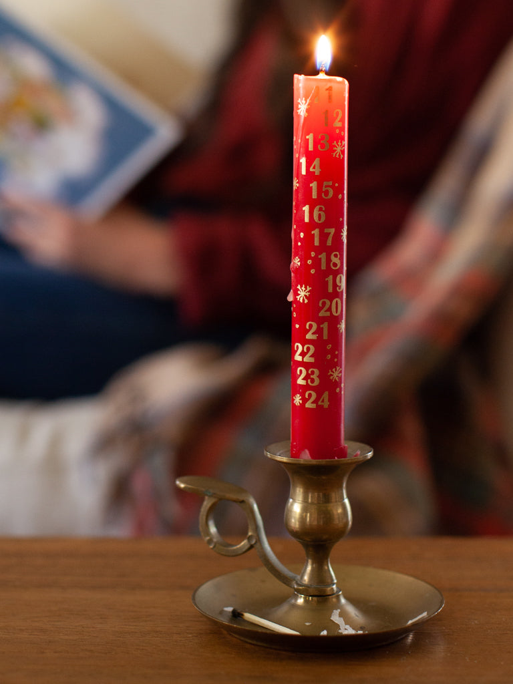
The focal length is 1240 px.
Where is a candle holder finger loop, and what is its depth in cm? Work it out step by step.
Pixel: (252, 518)
Endpoints: (189, 475), (294, 586)
Apparent size = sqrt((294 - 189)^2 + (586 - 475)^2) = 153 px
Real size: about 6.3 cm
Depth = focal length * real size / apparent size = 1240 * 6.3 / 153 = 51.1 cm
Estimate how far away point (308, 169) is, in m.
0.489
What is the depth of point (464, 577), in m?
0.595
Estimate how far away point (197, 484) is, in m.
0.514
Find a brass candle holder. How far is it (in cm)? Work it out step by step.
Pixel: (316, 583)
Endpoints: (178, 479), (400, 636)
Apparent size = sqrt((400 - 178)^2 + (636 - 479)^2) = 272 px
Real size: about 11.2 cm
Depth = focal length * real size / apparent size = 1240 * 11.2 / 272 = 51.1 cm
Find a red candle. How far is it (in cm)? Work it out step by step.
Pixel: (318, 262)
Endpoints: (318, 457), (321, 39)
Apparent size = sqrt((321 - 318)^2 + (457 - 39)^2) = 418 px
Real size: about 16.6 cm
Depth = focal length * real size / apparent size = 1240 * 16.6 / 418 = 49.2 cm
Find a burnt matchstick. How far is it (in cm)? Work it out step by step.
Pixel: (261, 622)
Endpoints: (224, 608), (300, 633)
Apparent size = sqrt((300 - 224)^2 + (633 - 608)^2) = 80 px
Real size: about 3.2 cm
Depth = focal length * real size / apparent size = 1240 * 3.2 / 80 = 49.6 cm
